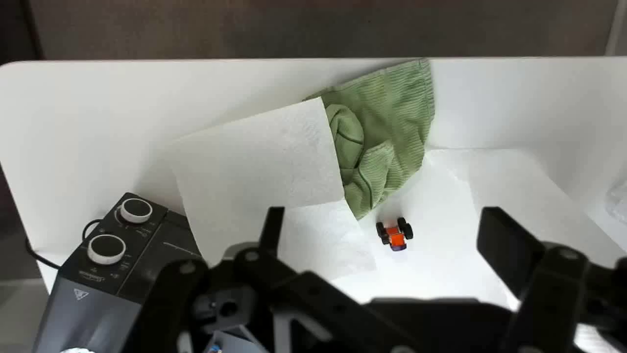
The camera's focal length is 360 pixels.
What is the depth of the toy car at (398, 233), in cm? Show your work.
Real size ~ 5.3 cm
Edges: (380, 238), (412, 231)
Size in pixels = sqrt((412 - 380)**2 + (238 - 231)**2) = 33 px
Depth = focal length * real size / size in pixels = 360 * 5.3 / 33 = 57.8 cm
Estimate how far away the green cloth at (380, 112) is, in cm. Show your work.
Real size ~ 17.6 cm
Edges: (366, 75), (405, 180)
Size in pixels = sqrt((405 - 366)**2 + (180 - 75)**2) = 112 px
Depth = focal length * real size / size in pixels = 360 * 17.6 / 112 = 56.6 cm
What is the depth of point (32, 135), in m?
0.580
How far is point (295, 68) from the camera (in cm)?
55.2
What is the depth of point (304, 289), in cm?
9.2
